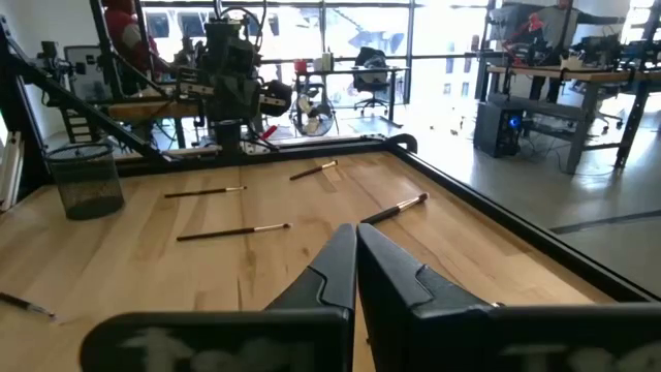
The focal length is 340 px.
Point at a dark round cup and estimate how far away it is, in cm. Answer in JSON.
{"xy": [88, 180], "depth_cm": 49.2}
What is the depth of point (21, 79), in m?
0.581
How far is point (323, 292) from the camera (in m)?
0.063
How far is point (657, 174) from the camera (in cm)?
289.0
